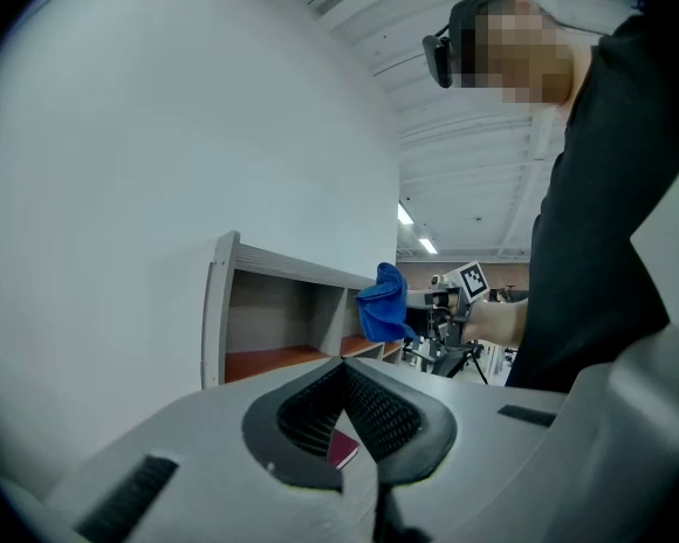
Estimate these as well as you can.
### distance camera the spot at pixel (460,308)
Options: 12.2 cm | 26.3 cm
26.3 cm

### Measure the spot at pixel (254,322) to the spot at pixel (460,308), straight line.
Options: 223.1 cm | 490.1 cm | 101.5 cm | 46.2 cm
46.2 cm

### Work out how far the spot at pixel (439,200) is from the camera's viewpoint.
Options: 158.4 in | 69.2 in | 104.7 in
104.7 in

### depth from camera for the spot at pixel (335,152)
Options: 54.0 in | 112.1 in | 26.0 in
26.0 in

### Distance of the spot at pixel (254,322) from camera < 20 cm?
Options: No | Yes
No

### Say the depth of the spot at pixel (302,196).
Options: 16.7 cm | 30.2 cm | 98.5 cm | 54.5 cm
54.5 cm

